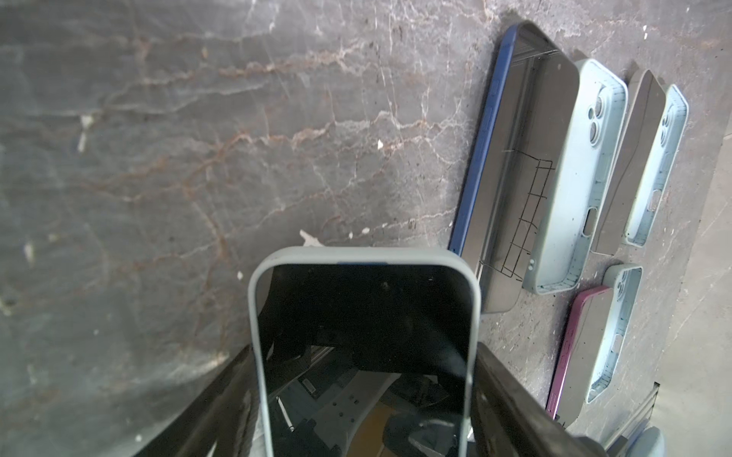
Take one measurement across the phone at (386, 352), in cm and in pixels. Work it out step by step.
Actual size ≈ 7.5 cm
Edges: (254, 352), (475, 352)
Size in pixels = 475 − 254 = 221 px
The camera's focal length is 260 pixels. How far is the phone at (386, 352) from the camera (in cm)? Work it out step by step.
Depth = focal length × actual size ÷ size in pixels = 260 × 7.5 ÷ 221 = 8.8 cm
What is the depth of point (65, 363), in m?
0.070
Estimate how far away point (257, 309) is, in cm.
8.6
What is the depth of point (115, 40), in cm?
6.3
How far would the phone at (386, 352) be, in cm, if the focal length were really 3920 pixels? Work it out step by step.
Depth = focal length × actual size ÷ size in pixels = 3920 × 7.5 ÷ 221 = 133.0 cm
